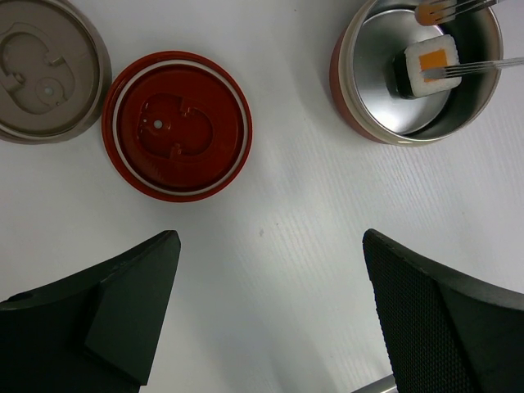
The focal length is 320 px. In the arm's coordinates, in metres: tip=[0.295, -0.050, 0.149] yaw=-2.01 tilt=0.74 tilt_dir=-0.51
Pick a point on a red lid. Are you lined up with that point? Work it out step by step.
Red lid: pixel (177, 128)
Spot straight below the gripper: (259, 199)
Offset right in the image ≈ -0.067 m
Offset up in the image ≈ 0.061 m
Image right, in the arm's axes = (cos(yaw), sin(yaw)) = (cos(-2.01), sin(-2.01)) = (-0.425, -0.905)
Image up, in the arm's axes = (-sin(yaw), cos(yaw)) = (0.905, -0.425)
Move = offset right × image right + offset up × image up = -0.067 × (-0.425, -0.905) + 0.061 × (0.905, -0.425) = (0.084, 0.035) m
Target = tip + move = (0.295, -0.050) + (0.084, 0.035) = (0.379, -0.015) m
Length of the move = √(0.084² + 0.035²) = 0.091 m
Lined up (within 0.02 m)? 0.091 ≥ 0.02, so no
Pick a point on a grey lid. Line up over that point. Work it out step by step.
Grey lid: pixel (55, 65)
Spot straight below the gripper: (259, 199)
Offset right in the image ≈ -0.160 m
Offset up in the image ≈ 0.109 m
Image right, in the arm's axes = (cos(yaw), sin(yaw)) = (cos(-2.01), sin(-2.01)) = (-0.425, -0.905)
Image up, in the arm's axes = (-sin(yaw), cos(yaw)) = (0.905, -0.425)
Move = offset right × image right + offset up × image up = -0.160 × (-0.425, -0.905) + 0.109 × (0.905, -0.425) = (0.167, 0.098) m
Target = tip + move = (0.295, -0.050) + (0.167, 0.098) = (0.462, 0.048) m
Length of the move = √(0.167² + 0.098²) = 0.194 m
Lined up before the move (within 0.02 m)? 0.194 ≥ 0.02, so no
